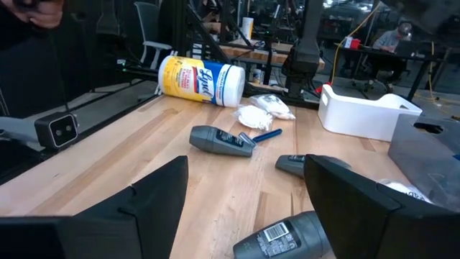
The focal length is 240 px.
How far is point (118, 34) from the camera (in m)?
0.729
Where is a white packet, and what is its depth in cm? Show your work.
Location: (267, 101)
Edges: (257, 96), (295, 117)
Apparent span = sqrt((295 - 257)^2 + (117 - 96)^2) = 43 px
Real span: about 10.6 cm
Depth = focal length * real span / apparent span = 240 * 10.6 / 43 = 59.2 cm
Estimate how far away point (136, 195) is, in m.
0.068
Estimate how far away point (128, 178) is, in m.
0.331
